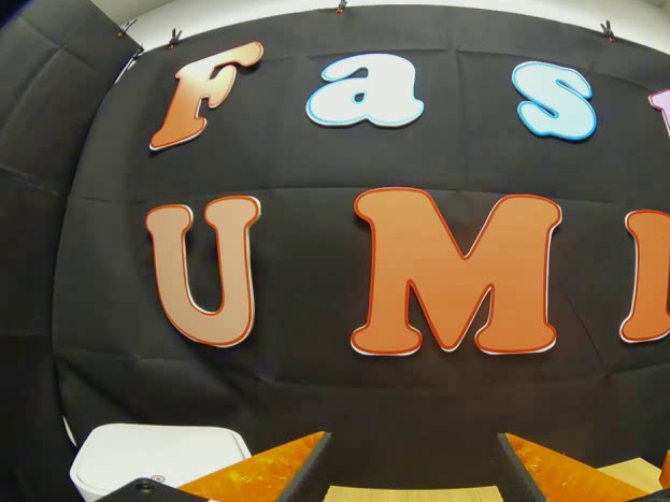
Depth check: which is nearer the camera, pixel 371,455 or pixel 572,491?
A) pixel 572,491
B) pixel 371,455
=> A) pixel 572,491
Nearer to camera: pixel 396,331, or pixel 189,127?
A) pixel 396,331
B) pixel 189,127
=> A) pixel 396,331
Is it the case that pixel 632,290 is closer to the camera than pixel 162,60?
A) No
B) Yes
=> B) Yes
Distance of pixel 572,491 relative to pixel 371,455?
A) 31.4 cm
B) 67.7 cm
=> B) 67.7 cm
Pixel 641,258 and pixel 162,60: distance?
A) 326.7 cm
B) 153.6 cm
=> B) 153.6 cm
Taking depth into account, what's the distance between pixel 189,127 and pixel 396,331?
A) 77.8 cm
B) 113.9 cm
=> A) 77.8 cm
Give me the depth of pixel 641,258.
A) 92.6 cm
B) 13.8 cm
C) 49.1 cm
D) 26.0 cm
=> C) 49.1 cm
